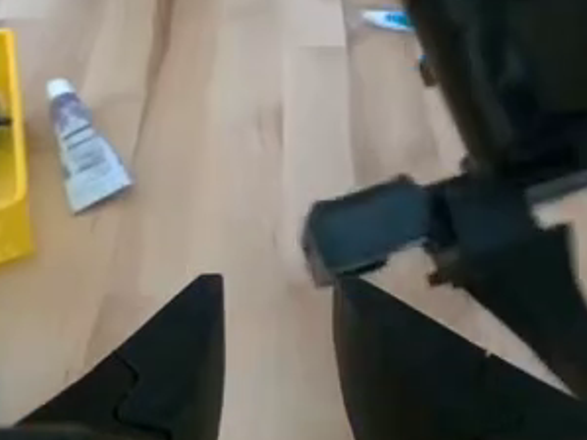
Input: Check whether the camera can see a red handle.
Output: Nope.
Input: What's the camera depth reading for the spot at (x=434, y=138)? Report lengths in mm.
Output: The picture puts the spot at (x=434, y=138) at a depth of 400 mm.
